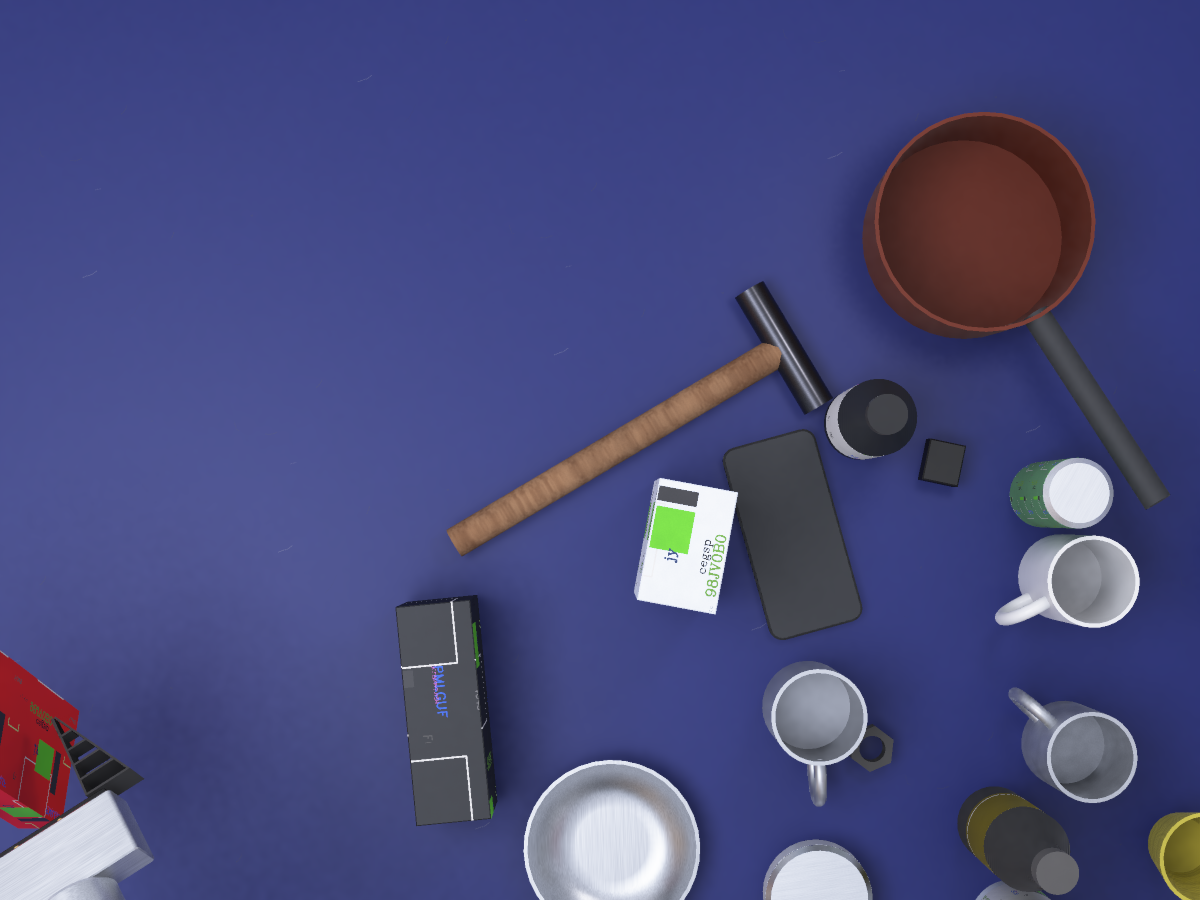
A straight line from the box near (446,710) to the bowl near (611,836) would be 19 cm long.
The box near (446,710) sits 158 cm from the camera.
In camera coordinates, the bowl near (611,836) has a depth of 167 cm.
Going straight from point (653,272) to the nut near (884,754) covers 43 cm.
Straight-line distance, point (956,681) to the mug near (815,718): 12 cm.
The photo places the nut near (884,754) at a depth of 166 cm.
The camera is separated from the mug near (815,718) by 167 cm.
